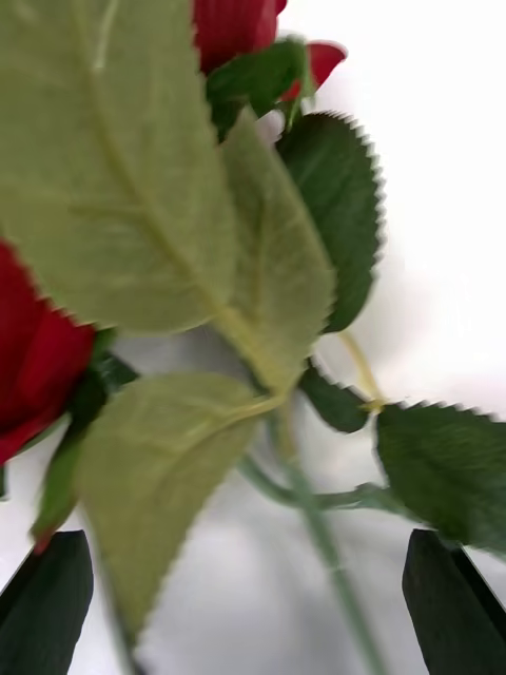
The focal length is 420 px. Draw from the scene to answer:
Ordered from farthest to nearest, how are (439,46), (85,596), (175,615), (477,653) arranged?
1. (439,46)
2. (175,615)
3. (85,596)
4. (477,653)

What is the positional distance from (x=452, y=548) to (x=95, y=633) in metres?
0.101

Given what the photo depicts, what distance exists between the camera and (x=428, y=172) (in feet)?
0.487

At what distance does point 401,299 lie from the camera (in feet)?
0.462

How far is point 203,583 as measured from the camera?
12.3 centimetres

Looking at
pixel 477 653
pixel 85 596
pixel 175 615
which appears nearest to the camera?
pixel 477 653

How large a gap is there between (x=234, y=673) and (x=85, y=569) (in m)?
0.059

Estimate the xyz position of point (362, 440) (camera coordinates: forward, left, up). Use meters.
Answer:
(0.133, -0.036, -0.033)

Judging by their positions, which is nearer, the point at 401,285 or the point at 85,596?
the point at 85,596

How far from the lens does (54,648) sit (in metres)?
0.087

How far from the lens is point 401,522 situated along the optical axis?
0.131 meters

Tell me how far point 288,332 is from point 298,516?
0.232ft

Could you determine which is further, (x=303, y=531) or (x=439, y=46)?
(x=439, y=46)

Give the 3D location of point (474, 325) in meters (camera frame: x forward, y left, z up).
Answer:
(0.143, -0.078, 0.004)

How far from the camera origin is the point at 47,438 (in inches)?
4.79

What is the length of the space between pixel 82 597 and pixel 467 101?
0.665 ft

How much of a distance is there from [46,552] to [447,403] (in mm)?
124

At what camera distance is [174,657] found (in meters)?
0.119

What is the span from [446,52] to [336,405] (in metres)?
0.143

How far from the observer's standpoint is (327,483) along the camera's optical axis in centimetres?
13.0

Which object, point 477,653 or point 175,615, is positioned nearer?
point 477,653

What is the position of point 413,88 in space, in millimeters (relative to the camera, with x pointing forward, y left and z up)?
(152, -61, 93)

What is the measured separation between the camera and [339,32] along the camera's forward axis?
5.97 inches
